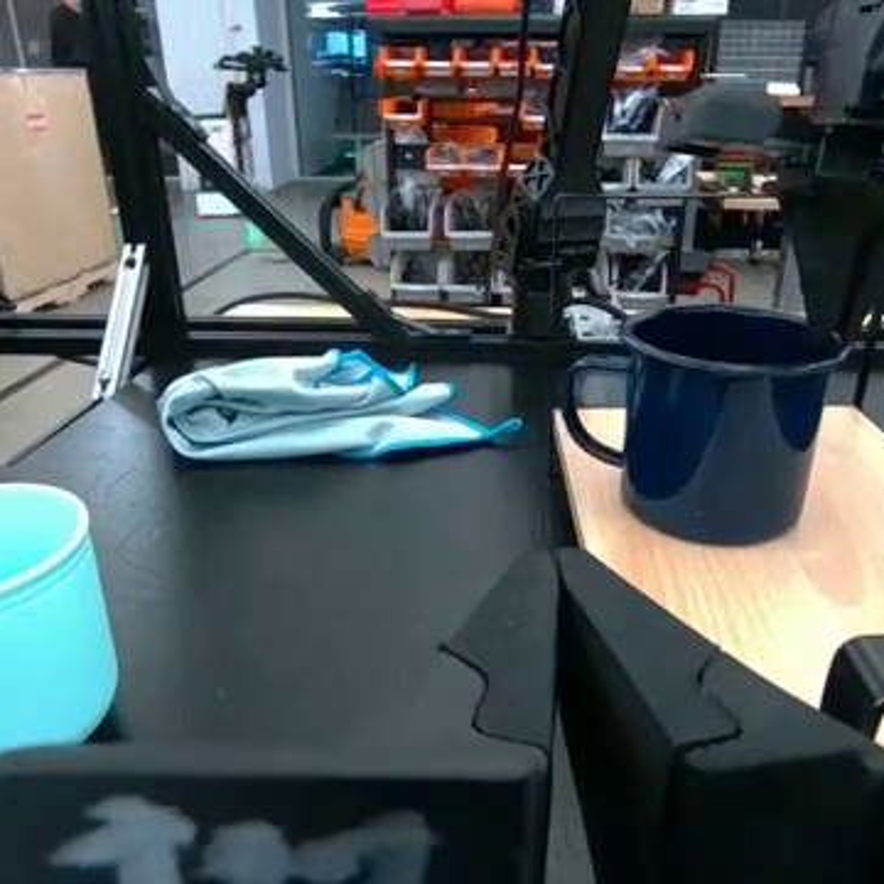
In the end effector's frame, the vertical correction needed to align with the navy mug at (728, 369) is 32 mm down.
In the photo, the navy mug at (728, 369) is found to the right of the gripper.
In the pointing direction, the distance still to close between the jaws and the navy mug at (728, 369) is 234 mm.
